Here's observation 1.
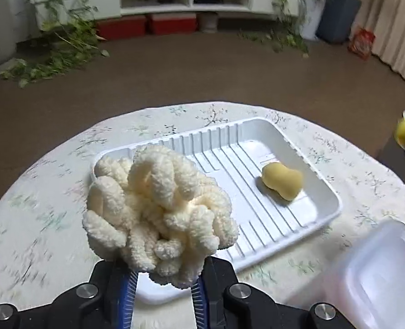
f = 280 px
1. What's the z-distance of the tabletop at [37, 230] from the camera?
approximately 10.7 inches
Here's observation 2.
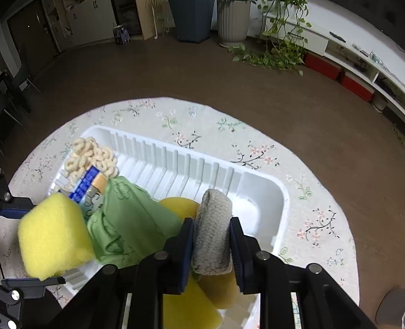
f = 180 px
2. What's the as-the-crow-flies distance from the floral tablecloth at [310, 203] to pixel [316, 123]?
approximately 35.9 inches
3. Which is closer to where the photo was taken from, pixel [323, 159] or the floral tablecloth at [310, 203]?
the floral tablecloth at [310, 203]
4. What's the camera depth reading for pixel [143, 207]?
approximately 4.6 inches
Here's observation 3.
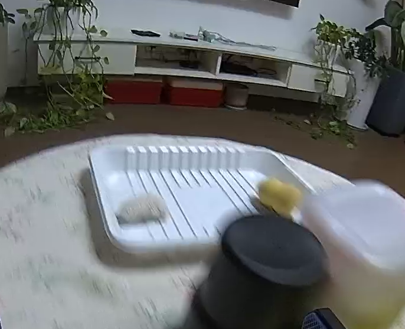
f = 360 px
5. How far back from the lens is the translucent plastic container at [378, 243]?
approximately 8.5 inches
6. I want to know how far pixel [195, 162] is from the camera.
approximately 20.0 inches
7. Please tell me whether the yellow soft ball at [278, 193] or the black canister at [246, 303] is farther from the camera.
the yellow soft ball
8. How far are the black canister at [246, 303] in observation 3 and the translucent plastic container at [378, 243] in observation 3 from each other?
approximately 3.9 inches
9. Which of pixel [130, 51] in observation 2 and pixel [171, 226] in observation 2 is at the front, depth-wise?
pixel [171, 226] in observation 2
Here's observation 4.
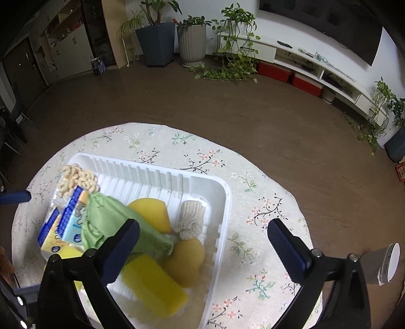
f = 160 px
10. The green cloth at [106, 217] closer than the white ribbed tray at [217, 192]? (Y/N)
Y
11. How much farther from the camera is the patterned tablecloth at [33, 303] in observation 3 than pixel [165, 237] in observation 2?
5.5 inches
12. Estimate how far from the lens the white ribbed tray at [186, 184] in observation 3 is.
approximately 18.7 inches
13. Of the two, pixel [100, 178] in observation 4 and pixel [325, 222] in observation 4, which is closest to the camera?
pixel [100, 178] in observation 4
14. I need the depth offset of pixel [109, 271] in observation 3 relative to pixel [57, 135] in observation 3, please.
approximately -50.5 inches
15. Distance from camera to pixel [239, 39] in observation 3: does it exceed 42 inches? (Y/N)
Y
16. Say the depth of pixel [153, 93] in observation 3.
approximately 82.7 inches
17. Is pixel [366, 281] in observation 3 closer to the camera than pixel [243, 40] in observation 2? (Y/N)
Y
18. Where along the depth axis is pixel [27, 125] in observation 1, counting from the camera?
approximately 41.4 inches
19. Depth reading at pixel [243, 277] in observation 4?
approximately 6.0 inches
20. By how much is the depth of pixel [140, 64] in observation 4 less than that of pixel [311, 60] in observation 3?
30.0 inches
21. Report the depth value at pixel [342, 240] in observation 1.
approximately 12.9 inches
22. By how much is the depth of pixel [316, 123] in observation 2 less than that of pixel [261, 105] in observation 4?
6.5 inches
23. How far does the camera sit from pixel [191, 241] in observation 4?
approximately 5.9 inches
